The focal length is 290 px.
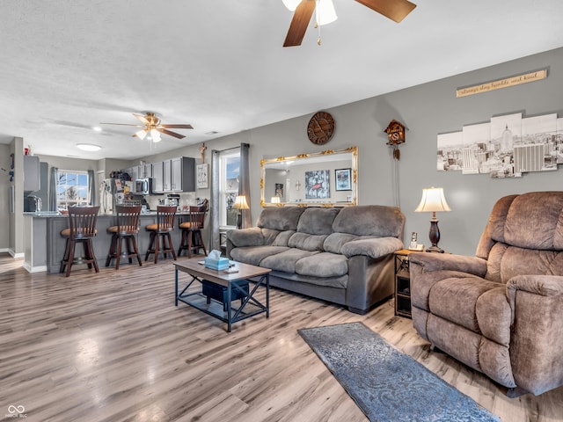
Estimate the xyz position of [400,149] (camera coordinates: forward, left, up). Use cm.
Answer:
(358, -146, 76)

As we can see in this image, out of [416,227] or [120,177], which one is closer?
[416,227]

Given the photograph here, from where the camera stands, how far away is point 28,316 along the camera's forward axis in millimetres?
2779

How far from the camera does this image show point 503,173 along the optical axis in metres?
2.87

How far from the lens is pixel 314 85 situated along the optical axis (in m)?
3.49

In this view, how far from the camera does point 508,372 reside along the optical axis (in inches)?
61.4

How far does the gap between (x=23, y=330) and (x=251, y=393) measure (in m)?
2.17

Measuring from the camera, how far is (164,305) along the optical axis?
3.07m

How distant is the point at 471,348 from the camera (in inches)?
67.9

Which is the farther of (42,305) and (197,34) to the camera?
(42,305)

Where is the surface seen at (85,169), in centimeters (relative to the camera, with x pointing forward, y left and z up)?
(906, 608, 130)

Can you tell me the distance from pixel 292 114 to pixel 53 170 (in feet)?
25.4

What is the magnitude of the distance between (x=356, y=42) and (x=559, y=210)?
2013 mm

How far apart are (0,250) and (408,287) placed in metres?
8.26

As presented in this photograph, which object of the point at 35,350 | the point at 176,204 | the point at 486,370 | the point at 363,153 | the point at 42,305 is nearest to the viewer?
the point at 486,370

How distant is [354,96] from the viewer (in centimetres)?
379

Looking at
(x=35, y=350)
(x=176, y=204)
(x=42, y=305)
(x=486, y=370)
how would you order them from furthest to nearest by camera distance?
(x=176, y=204) > (x=42, y=305) > (x=35, y=350) > (x=486, y=370)

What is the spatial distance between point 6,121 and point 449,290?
6.65 meters

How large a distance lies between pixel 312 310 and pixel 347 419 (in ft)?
4.89

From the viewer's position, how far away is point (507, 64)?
287 cm

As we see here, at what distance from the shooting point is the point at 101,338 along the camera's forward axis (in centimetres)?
231

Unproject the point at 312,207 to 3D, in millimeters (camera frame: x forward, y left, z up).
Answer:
(4199, -450, 44)

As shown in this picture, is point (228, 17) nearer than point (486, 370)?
No
